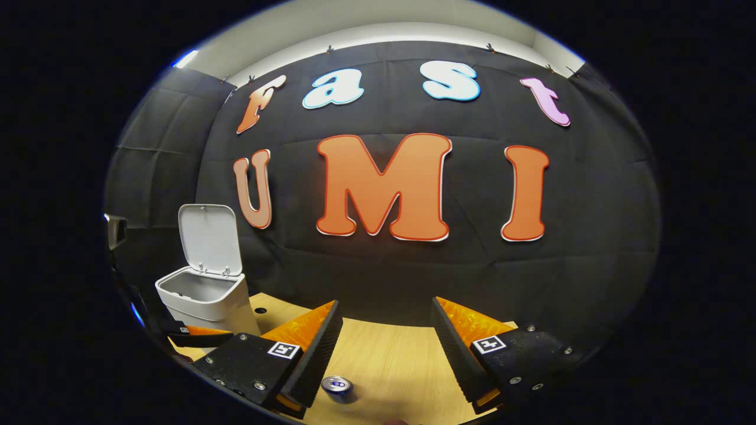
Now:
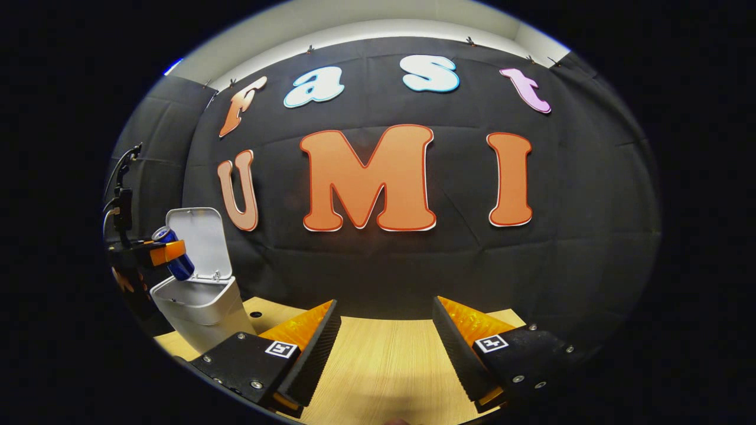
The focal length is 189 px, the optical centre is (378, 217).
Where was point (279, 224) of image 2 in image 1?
[291, 224]
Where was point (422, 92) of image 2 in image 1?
[441, 100]
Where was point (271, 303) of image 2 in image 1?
[277, 300]
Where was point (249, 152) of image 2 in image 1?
[266, 151]
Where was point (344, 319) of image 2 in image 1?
[346, 320]
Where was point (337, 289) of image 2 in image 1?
[344, 292]
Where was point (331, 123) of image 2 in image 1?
[349, 127]
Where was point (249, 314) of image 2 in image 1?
[254, 309]
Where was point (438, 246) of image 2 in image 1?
[449, 257]
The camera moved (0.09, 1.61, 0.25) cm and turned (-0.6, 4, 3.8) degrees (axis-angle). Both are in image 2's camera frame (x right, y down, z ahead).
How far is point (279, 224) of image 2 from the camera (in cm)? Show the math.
Same point in image 1: (291, 224)
Lens distortion: too large to triangulate
Depth by eye ≈ 52.6 cm
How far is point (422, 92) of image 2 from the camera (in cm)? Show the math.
Same point in image 1: (441, 100)
Lens distortion: too large to triangulate
Depth by eye ≈ 41.9 cm
